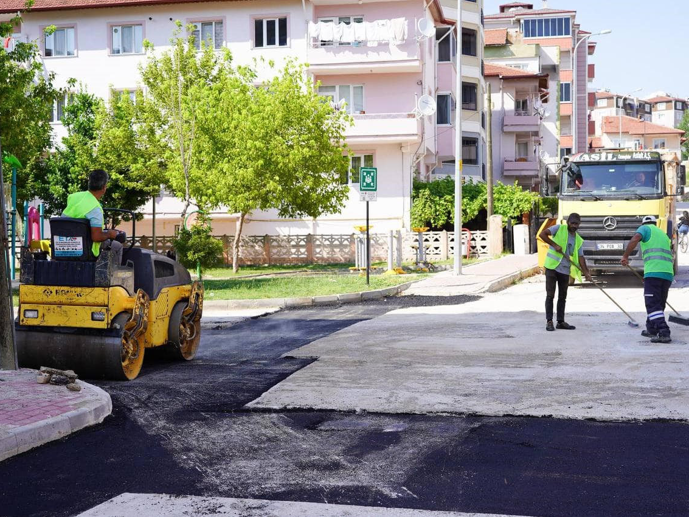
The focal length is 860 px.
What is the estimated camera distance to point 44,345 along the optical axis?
8795 millimetres

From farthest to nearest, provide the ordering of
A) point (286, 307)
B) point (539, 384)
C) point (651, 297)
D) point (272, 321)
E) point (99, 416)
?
point (286, 307)
point (272, 321)
point (651, 297)
point (539, 384)
point (99, 416)

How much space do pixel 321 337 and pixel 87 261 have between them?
173 inches

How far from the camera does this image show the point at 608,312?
14760 mm

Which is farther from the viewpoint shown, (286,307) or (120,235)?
(286,307)

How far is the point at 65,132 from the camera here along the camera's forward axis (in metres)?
38.7

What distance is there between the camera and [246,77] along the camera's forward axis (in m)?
30.5

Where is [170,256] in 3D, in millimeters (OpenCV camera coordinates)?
(-2025, -18, 10041)

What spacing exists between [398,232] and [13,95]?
13.0 m

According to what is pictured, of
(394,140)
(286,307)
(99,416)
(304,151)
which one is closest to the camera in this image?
(99,416)

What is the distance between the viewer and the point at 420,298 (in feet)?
62.5

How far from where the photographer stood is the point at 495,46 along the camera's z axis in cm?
6739

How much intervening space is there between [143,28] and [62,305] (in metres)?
31.1

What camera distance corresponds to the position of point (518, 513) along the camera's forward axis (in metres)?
4.57

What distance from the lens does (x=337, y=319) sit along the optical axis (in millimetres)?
14922

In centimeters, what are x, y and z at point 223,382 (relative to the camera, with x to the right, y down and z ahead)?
(-123, 126, 875)

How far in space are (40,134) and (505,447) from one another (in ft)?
69.1

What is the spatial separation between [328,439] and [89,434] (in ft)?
6.11

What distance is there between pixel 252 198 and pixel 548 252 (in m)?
15.5

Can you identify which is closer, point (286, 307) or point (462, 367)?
point (462, 367)

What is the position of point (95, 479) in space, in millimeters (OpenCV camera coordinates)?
(-1545, 1373, 5358)

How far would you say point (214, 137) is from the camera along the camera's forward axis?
28349 millimetres
